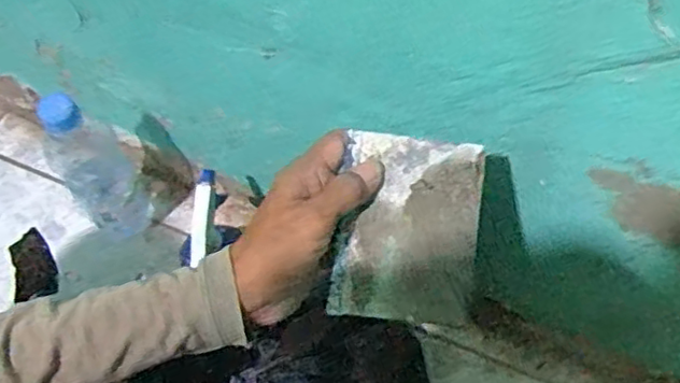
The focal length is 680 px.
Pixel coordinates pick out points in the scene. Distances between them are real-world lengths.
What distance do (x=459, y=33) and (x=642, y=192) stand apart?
0.179 metres

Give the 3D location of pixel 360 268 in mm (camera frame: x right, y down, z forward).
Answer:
(14, 50, 439)

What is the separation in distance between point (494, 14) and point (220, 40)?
24.5cm

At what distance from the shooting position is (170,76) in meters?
0.652

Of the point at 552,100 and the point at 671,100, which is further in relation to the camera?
the point at 552,100

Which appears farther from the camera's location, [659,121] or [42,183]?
[42,183]

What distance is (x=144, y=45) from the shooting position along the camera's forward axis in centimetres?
62.2

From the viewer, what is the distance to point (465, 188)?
43.8 centimetres

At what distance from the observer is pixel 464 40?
0.430 m

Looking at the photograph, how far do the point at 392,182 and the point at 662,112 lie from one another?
170 mm

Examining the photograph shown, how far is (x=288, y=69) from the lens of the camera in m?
0.544

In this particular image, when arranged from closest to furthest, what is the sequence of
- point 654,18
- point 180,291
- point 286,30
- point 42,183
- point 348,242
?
point 654,18
point 180,291
point 348,242
point 286,30
point 42,183

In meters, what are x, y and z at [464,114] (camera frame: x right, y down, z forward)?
(0.090, -0.055, 0.489)

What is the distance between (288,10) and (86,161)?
1.230 feet

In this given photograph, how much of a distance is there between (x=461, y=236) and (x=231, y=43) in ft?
0.820

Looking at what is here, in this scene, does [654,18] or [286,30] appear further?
[286,30]

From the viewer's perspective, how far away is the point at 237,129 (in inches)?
26.30

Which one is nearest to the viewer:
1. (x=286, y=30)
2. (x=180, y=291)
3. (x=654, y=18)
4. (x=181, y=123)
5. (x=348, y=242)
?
(x=654, y=18)

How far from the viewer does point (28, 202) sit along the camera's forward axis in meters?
0.823

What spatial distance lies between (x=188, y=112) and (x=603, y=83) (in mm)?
417

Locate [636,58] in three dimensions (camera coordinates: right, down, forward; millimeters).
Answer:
(168, -75, 384)

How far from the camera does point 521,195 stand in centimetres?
53.4

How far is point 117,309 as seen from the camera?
1.283 feet
